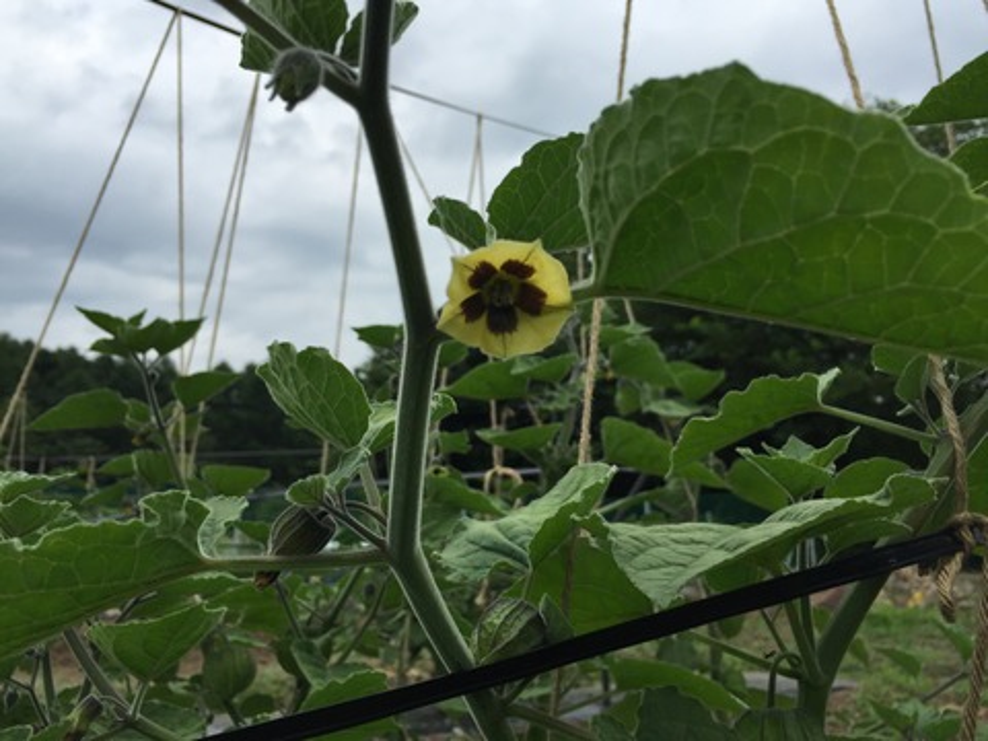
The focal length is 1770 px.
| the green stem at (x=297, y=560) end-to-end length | 2.7 cm |
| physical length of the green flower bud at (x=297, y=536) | 1.6 cm |
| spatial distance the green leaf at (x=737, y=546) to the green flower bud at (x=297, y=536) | 6.9 cm |
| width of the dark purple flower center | 1.2 cm |
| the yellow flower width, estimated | 1.9 cm |
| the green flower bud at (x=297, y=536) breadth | 0.8 cm |
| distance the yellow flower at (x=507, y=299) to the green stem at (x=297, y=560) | 5.4 cm |
